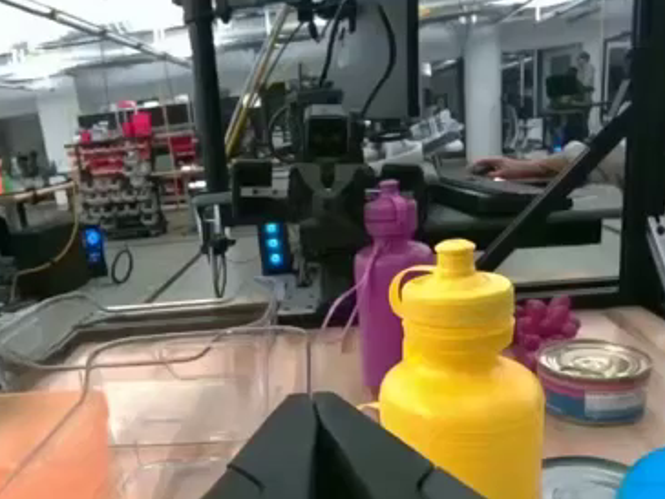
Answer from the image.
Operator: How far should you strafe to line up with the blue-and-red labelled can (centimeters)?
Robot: 25.2 to the right
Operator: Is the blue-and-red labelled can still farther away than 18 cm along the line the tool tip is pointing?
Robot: Yep
